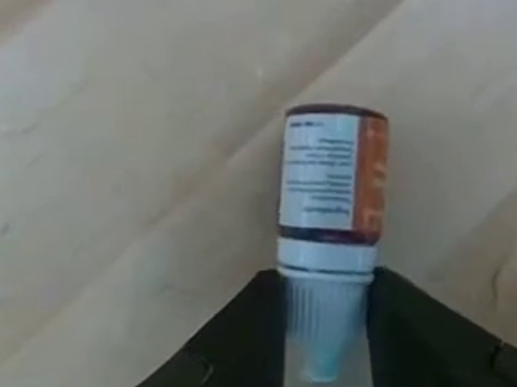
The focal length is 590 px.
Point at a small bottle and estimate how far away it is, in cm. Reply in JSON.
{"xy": [332, 176], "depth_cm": 9.7}
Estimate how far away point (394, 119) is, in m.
0.118
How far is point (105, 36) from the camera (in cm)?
11.4
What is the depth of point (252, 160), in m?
0.115
